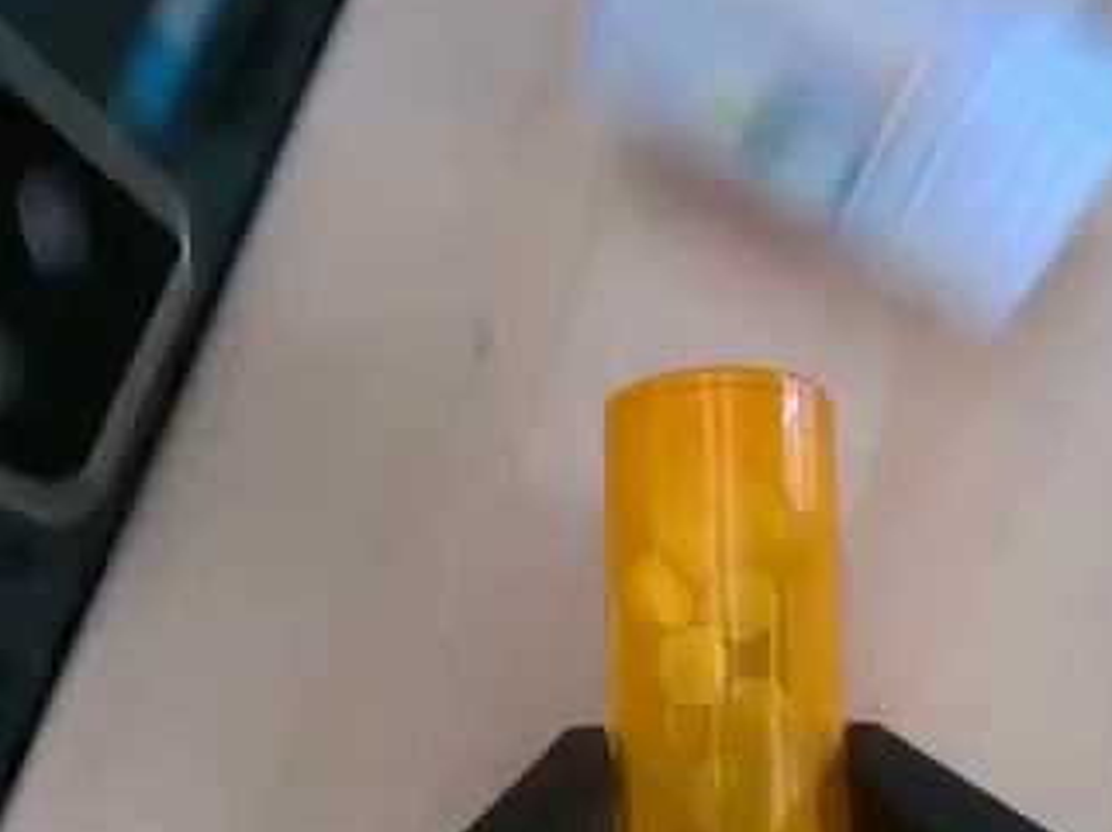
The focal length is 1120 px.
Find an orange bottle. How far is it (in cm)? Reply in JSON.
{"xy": [713, 616], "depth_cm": 9.5}
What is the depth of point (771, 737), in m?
0.094
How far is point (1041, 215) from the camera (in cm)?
12.3
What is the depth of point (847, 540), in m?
0.136
